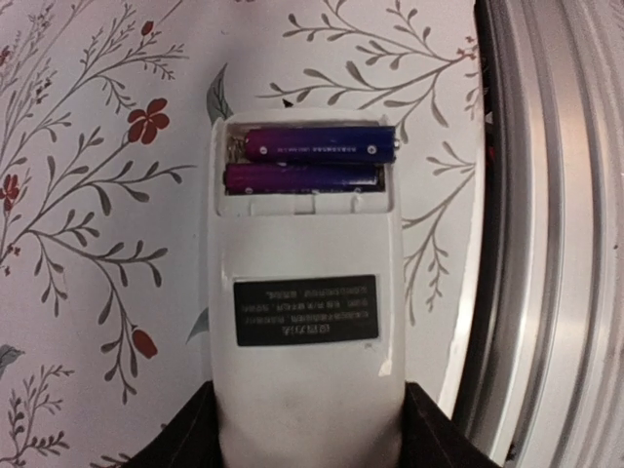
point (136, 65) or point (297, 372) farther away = Point (136, 65)
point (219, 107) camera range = 10.9 cm
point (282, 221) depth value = 8.7 cm
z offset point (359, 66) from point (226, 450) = 3.5 cm
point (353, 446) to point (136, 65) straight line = 15.3 cm
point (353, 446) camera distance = 7.9 cm
